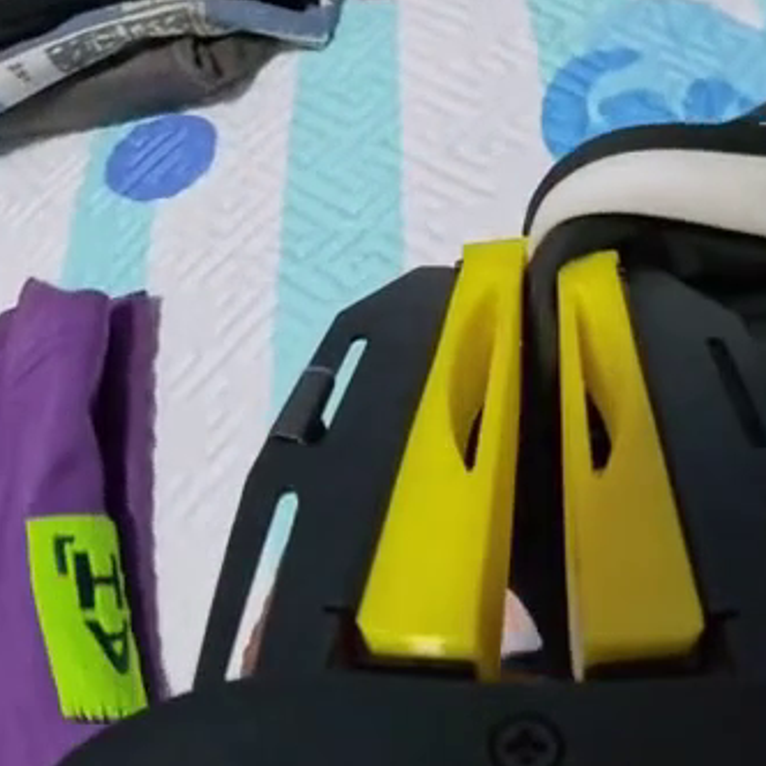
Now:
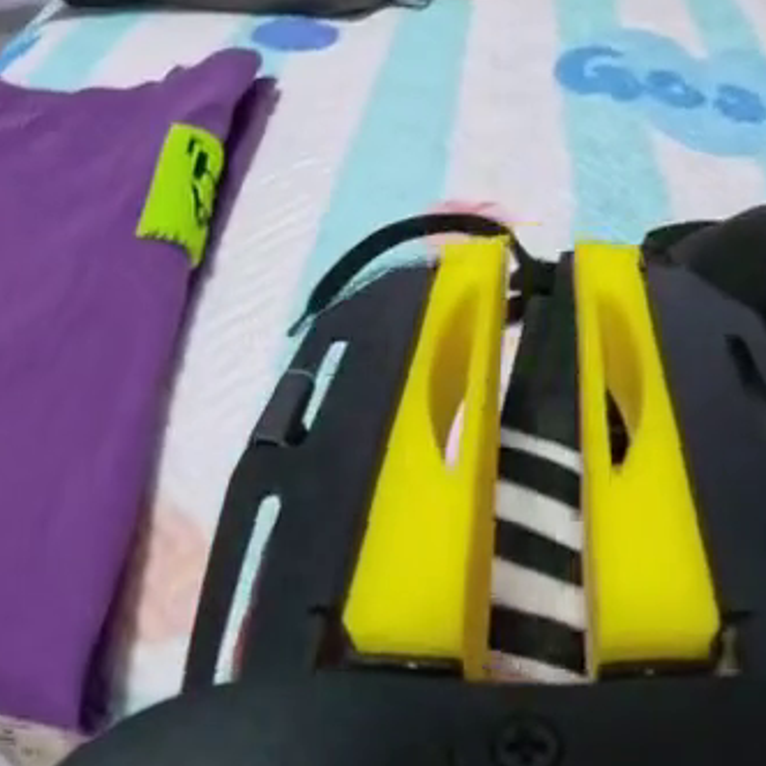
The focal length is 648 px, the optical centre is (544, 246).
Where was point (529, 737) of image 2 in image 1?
on the gripper
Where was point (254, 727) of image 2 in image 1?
on the gripper
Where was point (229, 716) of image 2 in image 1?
on the gripper
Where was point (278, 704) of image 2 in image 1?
on the gripper
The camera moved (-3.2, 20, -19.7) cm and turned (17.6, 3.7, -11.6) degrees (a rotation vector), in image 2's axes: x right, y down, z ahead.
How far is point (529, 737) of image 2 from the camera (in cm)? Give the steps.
In image 1: it moves with the camera, so can't triangulate
Depth ≈ 4.8 cm
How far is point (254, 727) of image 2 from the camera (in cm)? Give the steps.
In image 1: it moves with the camera, so can't triangulate
Depth ≈ 4.6 cm
